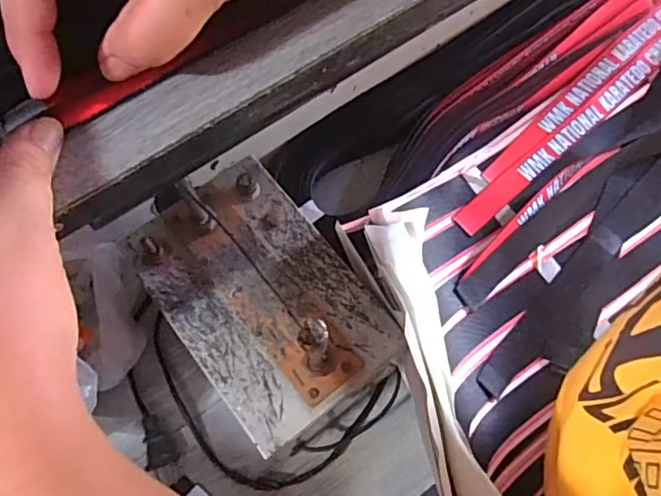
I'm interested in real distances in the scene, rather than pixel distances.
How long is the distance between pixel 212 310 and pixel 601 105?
0.42 meters

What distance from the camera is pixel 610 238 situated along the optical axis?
19.90 inches

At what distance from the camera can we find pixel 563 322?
481mm

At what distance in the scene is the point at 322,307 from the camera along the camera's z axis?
373 millimetres

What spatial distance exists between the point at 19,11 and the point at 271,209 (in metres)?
0.23

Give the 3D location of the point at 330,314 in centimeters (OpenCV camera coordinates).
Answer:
(0.0, 4.3, 37.0)

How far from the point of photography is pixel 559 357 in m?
0.47

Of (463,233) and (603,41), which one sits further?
(603,41)

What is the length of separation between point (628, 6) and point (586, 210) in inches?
9.19

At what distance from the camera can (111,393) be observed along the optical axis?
1.457ft

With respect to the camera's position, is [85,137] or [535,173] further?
[535,173]

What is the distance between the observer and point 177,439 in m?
0.46

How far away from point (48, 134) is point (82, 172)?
0.02m

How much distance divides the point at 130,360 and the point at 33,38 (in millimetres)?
300

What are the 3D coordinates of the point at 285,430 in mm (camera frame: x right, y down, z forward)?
(-27, 110, 346)

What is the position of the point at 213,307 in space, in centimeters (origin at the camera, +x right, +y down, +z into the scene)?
(-7.6, 3.9, 37.5)

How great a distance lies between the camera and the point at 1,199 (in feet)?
0.60

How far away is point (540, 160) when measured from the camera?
20.88 inches

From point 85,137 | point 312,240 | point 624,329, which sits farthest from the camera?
point 312,240

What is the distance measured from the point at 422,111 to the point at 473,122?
0.05 meters

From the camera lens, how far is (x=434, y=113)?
539 millimetres

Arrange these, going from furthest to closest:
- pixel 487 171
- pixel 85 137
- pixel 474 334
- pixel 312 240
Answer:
pixel 487 171 > pixel 474 334 > pixel 312 240 > pixel 85 137

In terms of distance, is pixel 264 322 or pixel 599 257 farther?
pixel 599 257
